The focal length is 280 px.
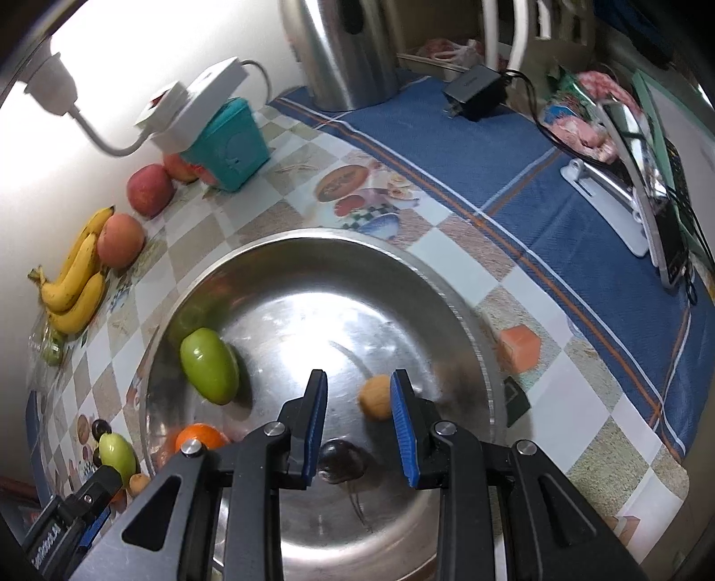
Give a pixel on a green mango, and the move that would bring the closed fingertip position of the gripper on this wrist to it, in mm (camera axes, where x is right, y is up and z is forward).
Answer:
(208,371), offset (-92, -3, 18)

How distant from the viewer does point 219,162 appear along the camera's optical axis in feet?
0.717

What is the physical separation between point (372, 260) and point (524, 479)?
0.435 ft

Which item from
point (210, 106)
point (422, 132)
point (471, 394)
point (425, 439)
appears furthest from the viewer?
point (422, 132)

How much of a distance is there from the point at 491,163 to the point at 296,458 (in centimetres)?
25.8

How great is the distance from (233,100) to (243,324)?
22.2cm

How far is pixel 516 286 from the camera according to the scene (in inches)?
6.13

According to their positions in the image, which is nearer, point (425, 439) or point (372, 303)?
point (425, 439)

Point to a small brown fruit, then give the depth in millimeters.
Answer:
(376, 398), 132 millimeters

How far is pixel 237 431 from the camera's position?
159 millimetres

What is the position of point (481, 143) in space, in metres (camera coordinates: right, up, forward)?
(0.123, 0.162, 0.214)

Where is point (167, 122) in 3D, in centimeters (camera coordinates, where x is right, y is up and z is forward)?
(-15.5, 15.2, 14.6)

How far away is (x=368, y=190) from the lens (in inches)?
8.31

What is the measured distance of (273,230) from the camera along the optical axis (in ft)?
0.709

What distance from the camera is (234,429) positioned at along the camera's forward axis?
160mm

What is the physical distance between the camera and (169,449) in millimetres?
144

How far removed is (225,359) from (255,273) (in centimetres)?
6.2

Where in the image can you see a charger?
(476,92)

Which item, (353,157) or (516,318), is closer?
(516,318)

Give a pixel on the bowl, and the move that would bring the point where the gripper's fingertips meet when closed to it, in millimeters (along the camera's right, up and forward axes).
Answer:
(358, 277), offset (0, 55, 39)

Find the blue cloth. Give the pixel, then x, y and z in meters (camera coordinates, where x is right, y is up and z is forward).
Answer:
[514,179], at (0.137, 0.111, 0.190)

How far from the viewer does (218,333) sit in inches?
7.29
